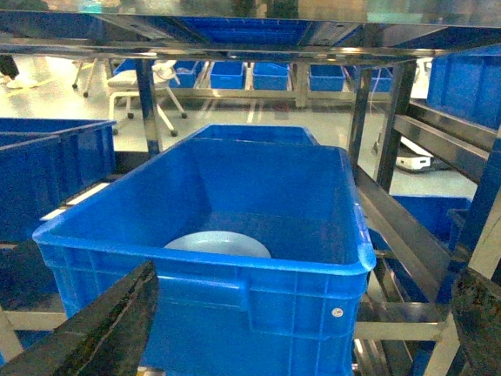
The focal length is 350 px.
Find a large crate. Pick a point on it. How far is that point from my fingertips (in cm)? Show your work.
Where the fingertips would meet: at (304, 275), depth ≈ 10.1 cm
Large crate: at (231, 312), depth ≈ 31.9 cm
Ahead = object depth - fingertip depth = 31.9 - 10.1 = 21.8 cm
Right of the fingertips ≈ -4.8 cm
Down from the fingertips ≈ 8.4 cm
Total distance = √(ahead² + right² + down²) = √(21.8² + (-4.8)² + 8.4²) = 23.9 cm
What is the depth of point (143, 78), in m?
1.036
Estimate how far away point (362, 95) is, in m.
1.085
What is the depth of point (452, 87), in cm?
95.9
